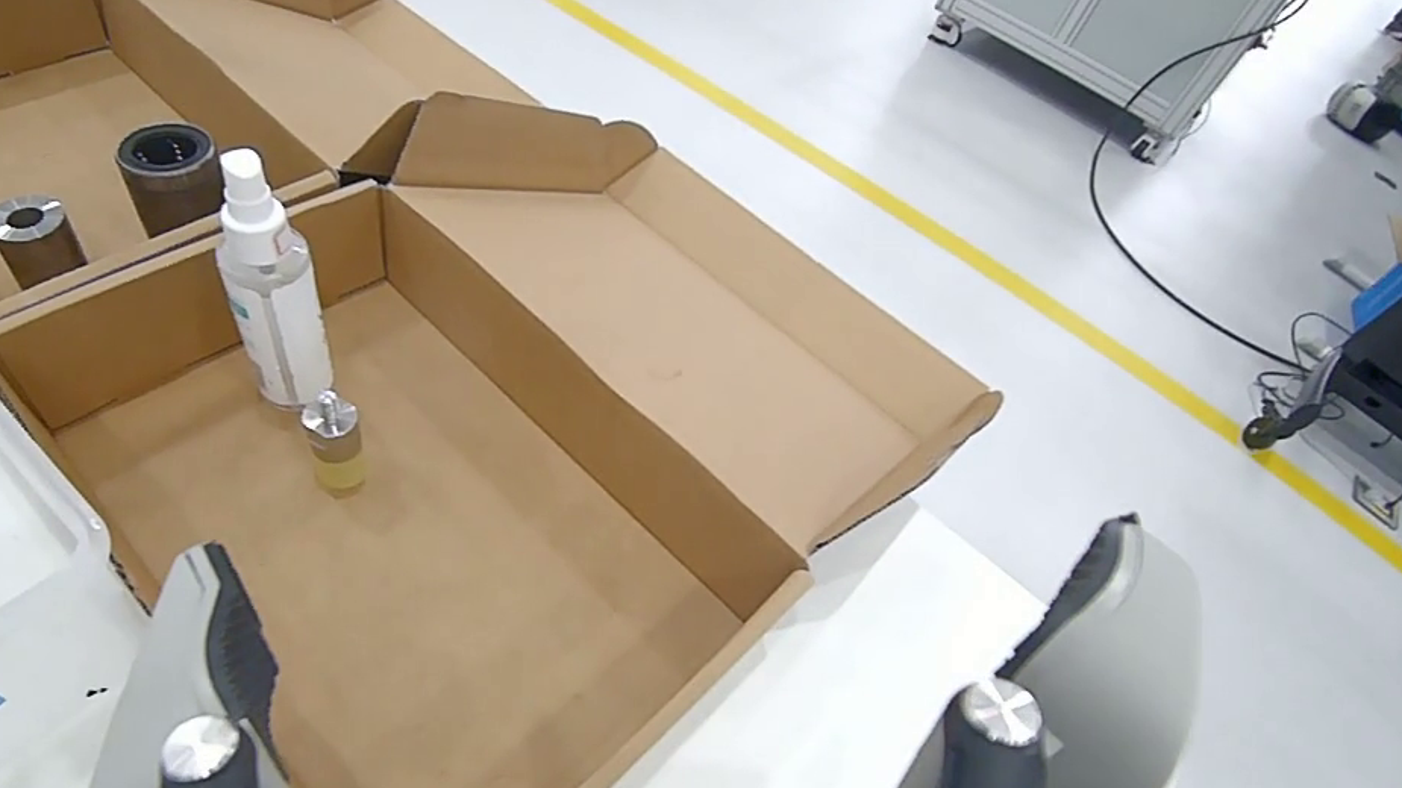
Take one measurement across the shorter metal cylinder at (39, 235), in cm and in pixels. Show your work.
Physical size: about 3.9 cm
Endpoints: (0, 253), (70, 221)
Size in pixels = sqrt((70 - 0)^2 + (253 - 221)^2) = 77 px
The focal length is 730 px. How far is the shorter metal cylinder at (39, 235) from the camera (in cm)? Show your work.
Depth = focal length * physical size / size in pixels = 730 * 3.9 / 77 = 37.0 cm
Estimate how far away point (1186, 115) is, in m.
2.28
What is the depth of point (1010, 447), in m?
1.42
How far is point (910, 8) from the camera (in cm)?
279.1
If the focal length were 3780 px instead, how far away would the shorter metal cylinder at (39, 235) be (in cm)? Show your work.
Depth = focal length * physical size / size in pixels = 3780 * 3.9 / 77 = 191.5 cm
